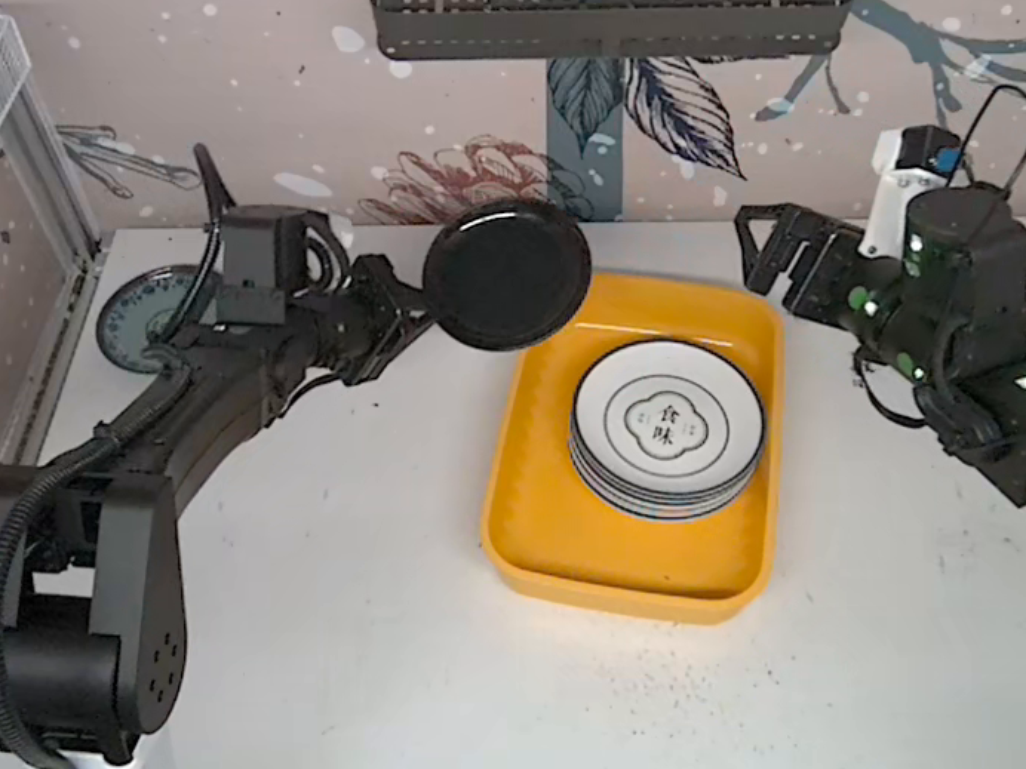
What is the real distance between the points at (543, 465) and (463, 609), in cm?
15.6
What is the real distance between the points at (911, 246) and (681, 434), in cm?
42.1
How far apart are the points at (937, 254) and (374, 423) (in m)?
0.627
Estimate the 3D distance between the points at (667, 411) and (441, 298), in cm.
25.0
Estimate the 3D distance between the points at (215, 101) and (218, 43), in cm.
7.3
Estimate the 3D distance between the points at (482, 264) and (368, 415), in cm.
22.4
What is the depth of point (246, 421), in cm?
68.8
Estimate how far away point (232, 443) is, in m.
0.672
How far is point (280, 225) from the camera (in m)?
0.767
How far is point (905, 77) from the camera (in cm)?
112.8
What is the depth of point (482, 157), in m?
1.196
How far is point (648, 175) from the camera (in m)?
1.213
